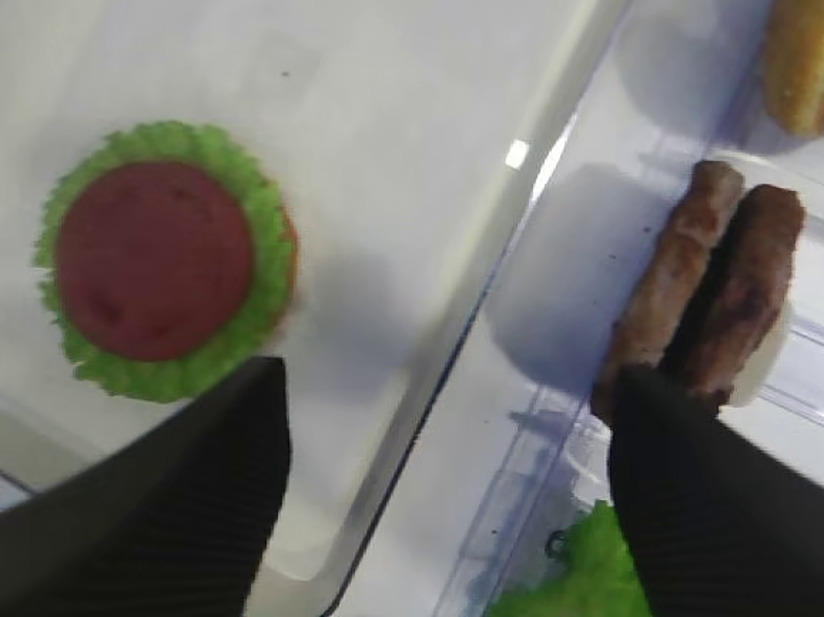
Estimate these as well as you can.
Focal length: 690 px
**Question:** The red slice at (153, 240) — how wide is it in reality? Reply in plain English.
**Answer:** The true width of the red slice at (153, 240) is 8.3 cm.

